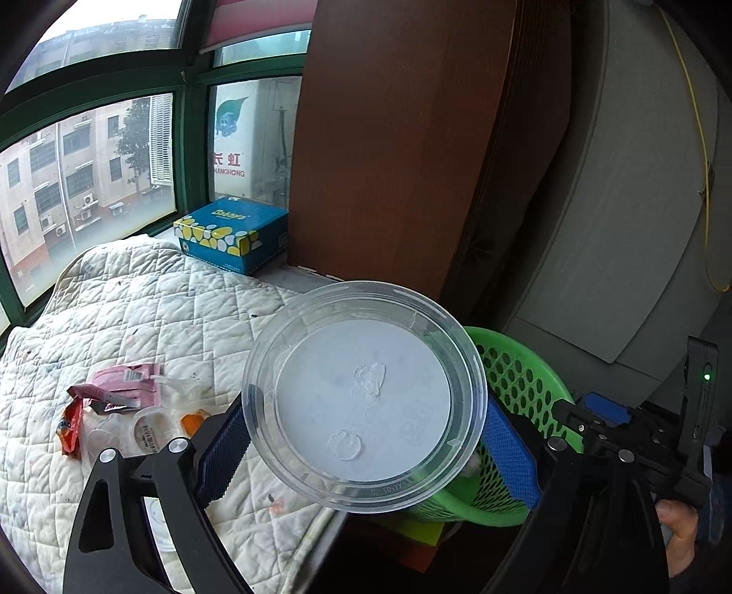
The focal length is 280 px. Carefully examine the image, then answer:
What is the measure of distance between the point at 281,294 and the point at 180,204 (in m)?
0.547

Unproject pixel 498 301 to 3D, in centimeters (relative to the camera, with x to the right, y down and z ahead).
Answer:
(38.3, -2.6, 74.5)

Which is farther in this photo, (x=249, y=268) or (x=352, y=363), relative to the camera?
(x=249, y=268)

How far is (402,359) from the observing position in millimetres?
112

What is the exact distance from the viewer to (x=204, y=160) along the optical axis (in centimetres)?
64.3

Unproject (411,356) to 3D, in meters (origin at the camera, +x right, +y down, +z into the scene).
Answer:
(0.018, 0.018, 0.112)

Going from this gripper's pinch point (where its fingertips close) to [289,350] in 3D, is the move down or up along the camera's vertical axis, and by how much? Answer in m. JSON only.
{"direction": "up", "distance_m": 0.018}

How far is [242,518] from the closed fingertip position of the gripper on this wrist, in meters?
0.215

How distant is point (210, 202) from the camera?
2.430 feet

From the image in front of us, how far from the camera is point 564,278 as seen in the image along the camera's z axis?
21.10 inches

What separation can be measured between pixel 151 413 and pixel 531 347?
822 mm

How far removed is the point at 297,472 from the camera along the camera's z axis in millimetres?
93

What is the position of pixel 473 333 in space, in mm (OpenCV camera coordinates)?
(151, 32, 374)

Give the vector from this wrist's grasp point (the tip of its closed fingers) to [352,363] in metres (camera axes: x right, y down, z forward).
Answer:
(-0.005, -0.014, -0.019)

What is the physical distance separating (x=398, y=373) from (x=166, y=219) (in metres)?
0.857

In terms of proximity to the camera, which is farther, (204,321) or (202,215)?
(202,215)

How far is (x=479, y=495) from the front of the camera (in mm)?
379

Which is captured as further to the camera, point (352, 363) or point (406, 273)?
point (406, 273)

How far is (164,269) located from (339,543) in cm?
56.6

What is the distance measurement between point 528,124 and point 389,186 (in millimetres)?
418

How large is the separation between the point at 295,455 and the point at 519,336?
2.389ft

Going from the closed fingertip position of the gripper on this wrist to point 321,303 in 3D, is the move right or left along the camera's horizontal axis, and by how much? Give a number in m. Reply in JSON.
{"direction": "left", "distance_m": 0.018}

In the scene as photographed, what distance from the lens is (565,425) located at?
0.566ft

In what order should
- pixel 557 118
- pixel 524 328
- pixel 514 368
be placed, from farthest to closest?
pixel 524 328, pixel 557 118, pixel 514 368

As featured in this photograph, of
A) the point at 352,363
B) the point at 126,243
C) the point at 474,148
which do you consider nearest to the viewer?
the point at 352,363

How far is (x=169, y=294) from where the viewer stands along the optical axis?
0.423m

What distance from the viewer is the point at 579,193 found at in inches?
16.66
